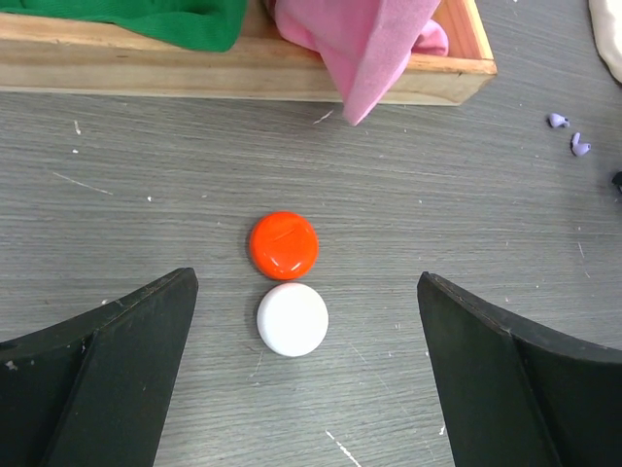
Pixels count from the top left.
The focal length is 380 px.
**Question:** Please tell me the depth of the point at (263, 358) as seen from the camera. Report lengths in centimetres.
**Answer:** 25.8cm

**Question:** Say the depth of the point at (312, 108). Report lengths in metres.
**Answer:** 0.326m

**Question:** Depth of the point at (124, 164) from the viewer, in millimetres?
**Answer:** 258mm

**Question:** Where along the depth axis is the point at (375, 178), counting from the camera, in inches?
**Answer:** 13.0in

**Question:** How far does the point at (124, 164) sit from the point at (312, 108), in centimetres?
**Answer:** 15.7cm

